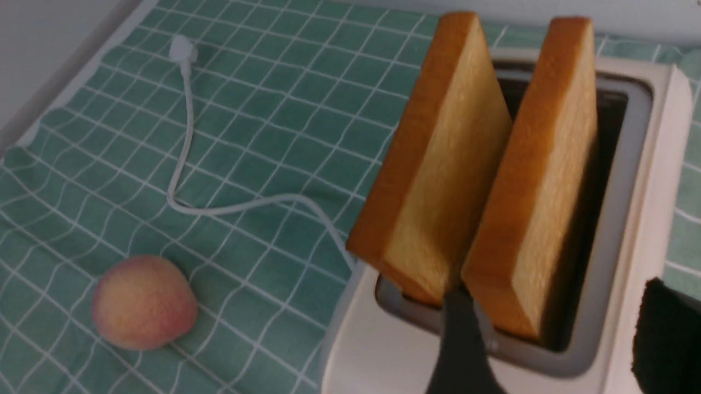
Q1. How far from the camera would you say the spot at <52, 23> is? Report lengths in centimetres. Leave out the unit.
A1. 67.1

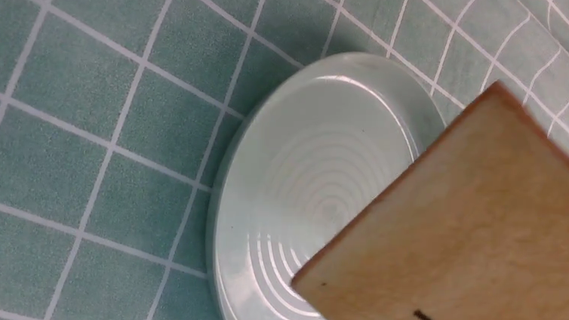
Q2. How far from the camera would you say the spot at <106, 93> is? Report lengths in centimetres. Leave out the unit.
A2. 27.7

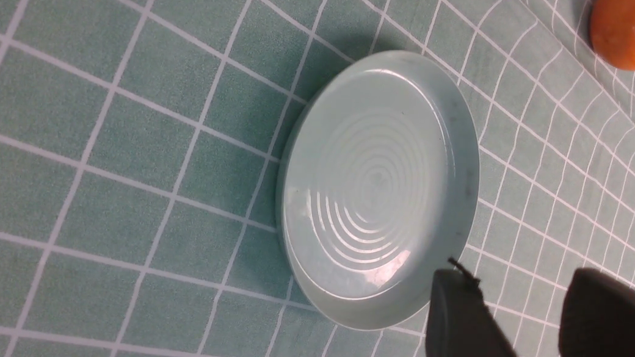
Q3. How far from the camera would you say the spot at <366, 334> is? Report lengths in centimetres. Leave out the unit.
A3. 40.4

